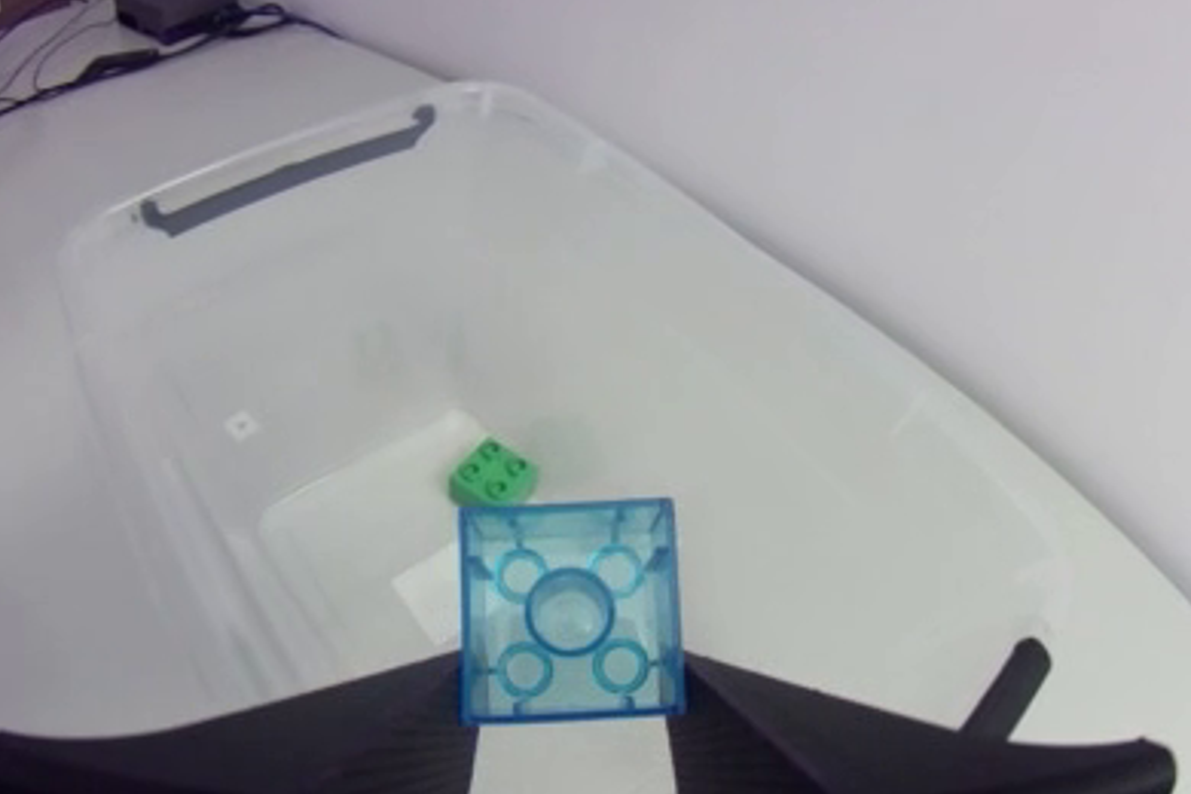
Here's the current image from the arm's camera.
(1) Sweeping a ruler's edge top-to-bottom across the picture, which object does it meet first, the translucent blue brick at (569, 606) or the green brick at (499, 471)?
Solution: The green brick
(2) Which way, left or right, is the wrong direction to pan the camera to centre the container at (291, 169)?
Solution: Right
